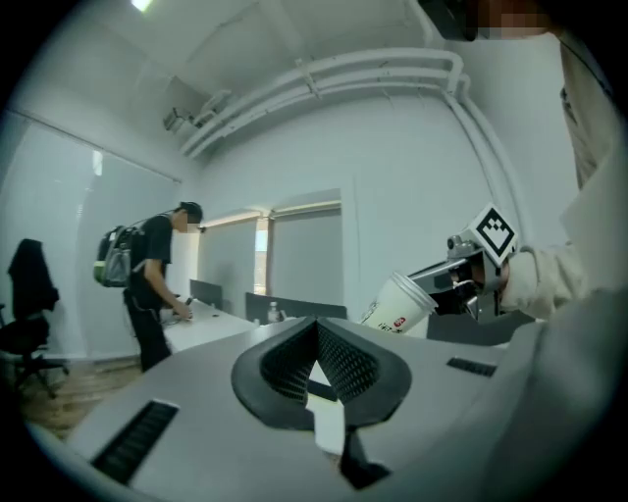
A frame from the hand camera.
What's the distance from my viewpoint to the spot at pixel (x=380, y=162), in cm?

95.3

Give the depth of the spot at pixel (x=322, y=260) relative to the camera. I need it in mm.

1163

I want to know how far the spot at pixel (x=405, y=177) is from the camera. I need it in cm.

87.5

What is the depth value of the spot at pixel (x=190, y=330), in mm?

758

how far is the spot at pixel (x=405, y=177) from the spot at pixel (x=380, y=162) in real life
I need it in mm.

224

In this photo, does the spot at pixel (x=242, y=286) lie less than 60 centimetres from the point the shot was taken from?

no

